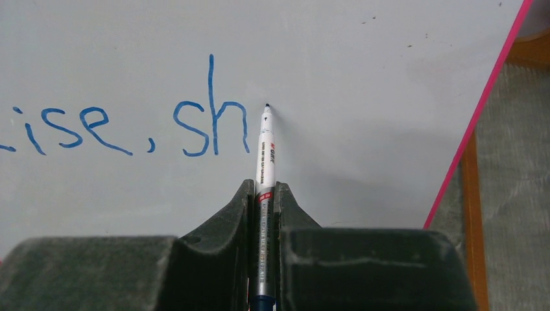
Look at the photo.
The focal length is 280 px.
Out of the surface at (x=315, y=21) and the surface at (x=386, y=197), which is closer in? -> The surface at (x=315, y=21)
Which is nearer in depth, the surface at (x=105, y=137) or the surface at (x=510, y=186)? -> The surface at (x=105, y=137)
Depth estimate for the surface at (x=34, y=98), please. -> 17.5 centimetres
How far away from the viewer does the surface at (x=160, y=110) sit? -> 19.0 centimetres
